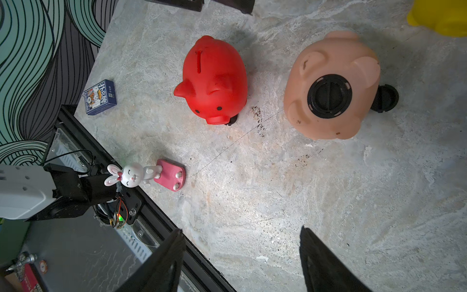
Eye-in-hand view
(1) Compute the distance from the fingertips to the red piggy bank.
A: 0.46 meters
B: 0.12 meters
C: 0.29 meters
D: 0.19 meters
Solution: D
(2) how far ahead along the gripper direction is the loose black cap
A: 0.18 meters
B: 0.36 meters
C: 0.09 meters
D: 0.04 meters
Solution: A
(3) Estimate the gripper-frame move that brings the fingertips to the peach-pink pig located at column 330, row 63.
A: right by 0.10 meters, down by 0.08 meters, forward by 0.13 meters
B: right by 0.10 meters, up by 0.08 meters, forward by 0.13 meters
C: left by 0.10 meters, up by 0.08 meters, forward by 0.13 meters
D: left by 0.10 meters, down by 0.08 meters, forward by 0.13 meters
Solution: B
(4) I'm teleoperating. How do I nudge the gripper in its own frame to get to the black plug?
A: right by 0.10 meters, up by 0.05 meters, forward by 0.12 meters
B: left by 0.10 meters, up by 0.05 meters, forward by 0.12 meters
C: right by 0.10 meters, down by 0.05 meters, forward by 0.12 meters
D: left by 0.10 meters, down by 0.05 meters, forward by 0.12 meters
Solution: A
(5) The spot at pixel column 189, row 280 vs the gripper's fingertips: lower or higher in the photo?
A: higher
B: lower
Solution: B
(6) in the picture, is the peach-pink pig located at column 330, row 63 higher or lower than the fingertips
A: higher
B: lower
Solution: A
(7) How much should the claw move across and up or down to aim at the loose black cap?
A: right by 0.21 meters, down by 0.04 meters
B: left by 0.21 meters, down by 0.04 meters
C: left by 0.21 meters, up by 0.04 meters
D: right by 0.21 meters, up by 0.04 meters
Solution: D
